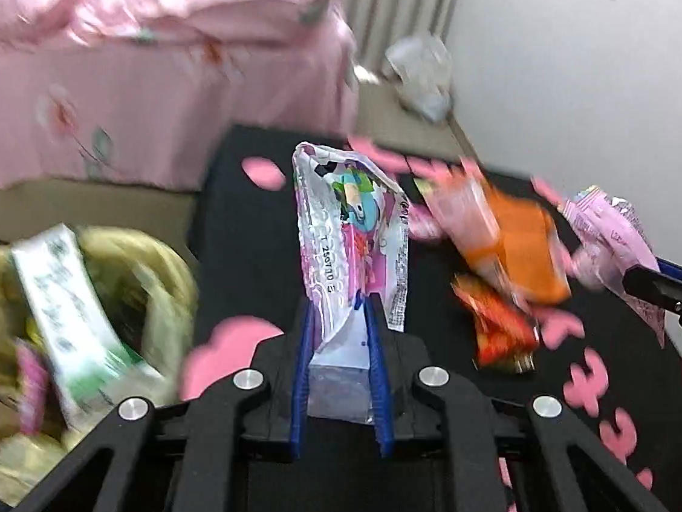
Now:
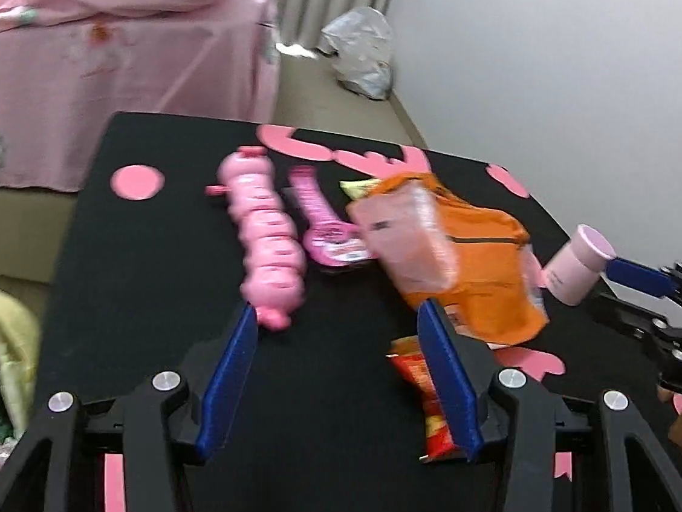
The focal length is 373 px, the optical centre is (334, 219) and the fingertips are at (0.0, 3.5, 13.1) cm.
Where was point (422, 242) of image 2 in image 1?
[477, 226]
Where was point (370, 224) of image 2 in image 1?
[437, 211]
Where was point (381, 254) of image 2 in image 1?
[447, 232]
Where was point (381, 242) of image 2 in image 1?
[447, 224]
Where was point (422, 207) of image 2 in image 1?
[476, 201]
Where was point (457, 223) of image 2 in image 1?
[502, 215]
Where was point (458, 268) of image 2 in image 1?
[503, 245]
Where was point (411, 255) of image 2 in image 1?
[469, 234]
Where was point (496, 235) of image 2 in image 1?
[530, 224]
